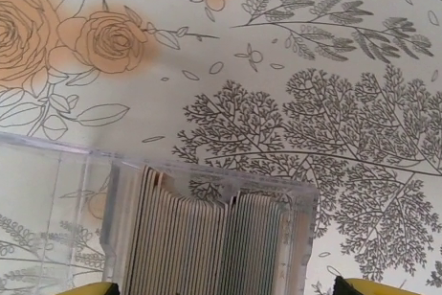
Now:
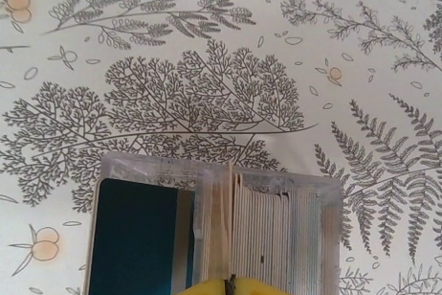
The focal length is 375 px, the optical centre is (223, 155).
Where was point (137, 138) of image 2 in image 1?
[307, 157]
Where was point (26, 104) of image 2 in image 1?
[207, 101]
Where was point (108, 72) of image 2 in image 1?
[290, 81]
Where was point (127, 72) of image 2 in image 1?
[308, 84]
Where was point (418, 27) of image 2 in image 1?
out of view
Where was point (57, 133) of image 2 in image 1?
[233, 138]
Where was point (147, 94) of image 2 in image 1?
[323, 112]
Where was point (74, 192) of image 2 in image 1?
hidden
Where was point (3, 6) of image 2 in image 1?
out of view
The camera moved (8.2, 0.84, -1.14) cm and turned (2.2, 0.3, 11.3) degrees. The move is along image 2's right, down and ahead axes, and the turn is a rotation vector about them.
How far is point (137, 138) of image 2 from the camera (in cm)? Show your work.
In image 1: (307, 157)
Lens distortion: small
Corrected for the turn = (307, 157) rotated by (-2.2, -0.3, -11.3) degrees = (305, 155)
Parallax in x = 305 - 137 = 168 px
Pixels from centre = 305 - 223 = 82 px
Depth = (focal length * move right - pixels from centre * move ahead) / parallax = (375 * 8.2 - 82 * (-1.14)) / 168 = (3075 - (-93.48)) / 168 = 3168.48 / 168 = 18.9 cm
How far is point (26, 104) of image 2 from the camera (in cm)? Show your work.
In image 1: (207, 101)
Lens distortion: small
Corrected for the turn = (207, 101) rotated by (-2.2, -0.3, -11.3) degrees = (196, 120)
Parallax in x = 196 - 26 = 170 px
Pixels from centre = 196 - 223 = -27 px
Depth = (focal length * move right - pixels from centre * move ahead) / parallax = (375 * 8.2 - (-27) * (-1.14)) / 170 = (3075 - 30.78) / 170 = 3044.22 / 170 = 17.9 cm
